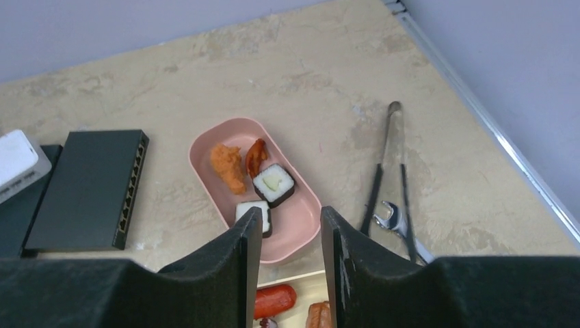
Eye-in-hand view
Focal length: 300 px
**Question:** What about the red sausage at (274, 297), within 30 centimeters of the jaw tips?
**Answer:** Yes

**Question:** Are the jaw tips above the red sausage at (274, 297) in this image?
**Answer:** Yes

